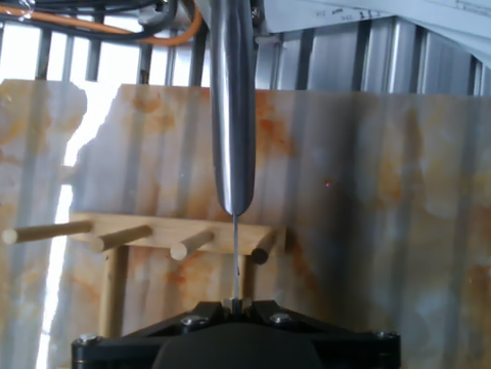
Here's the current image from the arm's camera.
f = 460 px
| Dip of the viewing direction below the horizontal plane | 84° |
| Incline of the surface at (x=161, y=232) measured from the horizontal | 11° |
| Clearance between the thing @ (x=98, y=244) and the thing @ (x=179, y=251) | 0.036 m |
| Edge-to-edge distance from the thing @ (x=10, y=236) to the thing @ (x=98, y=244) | 0.032 m |
